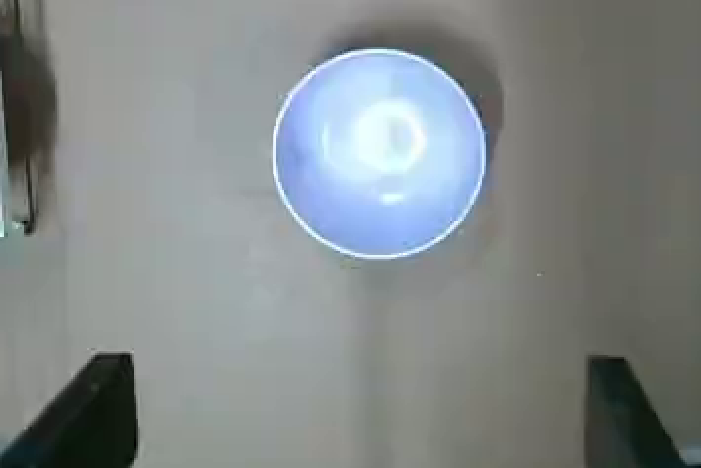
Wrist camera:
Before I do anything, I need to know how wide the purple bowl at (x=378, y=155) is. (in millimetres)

138 millimetres.

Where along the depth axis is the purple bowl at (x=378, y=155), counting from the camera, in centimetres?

53.7 centimetres.

